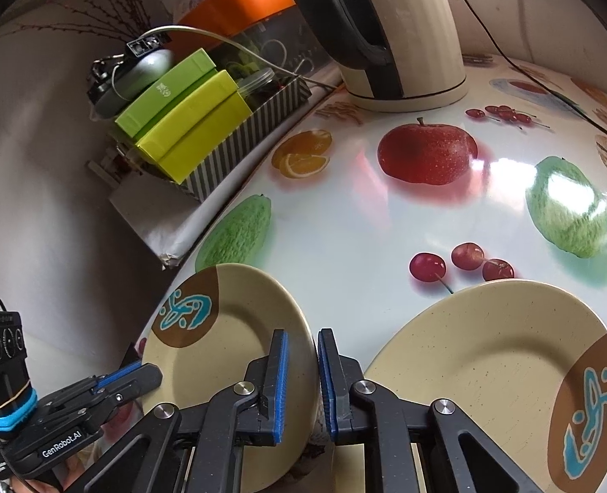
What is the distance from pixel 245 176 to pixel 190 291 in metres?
0.182

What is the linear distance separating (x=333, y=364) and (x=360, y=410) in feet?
0.075

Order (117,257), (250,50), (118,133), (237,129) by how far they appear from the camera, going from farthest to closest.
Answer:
(117,257)
(118,133)
(250,50)
(237,129)

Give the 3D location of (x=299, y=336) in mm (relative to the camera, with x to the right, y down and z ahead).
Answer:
(-2, 43, 119)

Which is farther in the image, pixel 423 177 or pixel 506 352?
pixel 423 177

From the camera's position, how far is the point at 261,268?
0.186 metres

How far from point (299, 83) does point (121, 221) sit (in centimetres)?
79.8

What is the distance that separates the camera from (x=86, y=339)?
720 mm

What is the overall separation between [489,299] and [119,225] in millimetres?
1006

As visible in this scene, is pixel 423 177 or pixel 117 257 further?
pixel 117 257

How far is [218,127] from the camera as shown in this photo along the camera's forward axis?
11.95 inches

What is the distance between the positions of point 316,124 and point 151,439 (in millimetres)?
293

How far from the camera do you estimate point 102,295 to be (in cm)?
76.1

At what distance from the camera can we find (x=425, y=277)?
0.130m

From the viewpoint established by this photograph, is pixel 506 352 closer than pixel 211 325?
Yes

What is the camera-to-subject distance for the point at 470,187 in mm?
145

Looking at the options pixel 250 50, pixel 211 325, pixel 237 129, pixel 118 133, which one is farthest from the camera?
pixel 118 133

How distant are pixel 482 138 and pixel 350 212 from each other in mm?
131

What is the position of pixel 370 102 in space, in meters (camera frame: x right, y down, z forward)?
(0.068, -0.149, 0.231)

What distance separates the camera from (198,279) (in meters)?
0.172

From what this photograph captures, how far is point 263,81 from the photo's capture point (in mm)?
310

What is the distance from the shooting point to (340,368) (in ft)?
0.280

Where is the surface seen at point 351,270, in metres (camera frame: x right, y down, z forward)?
(0.028, 0.014, 0.153)
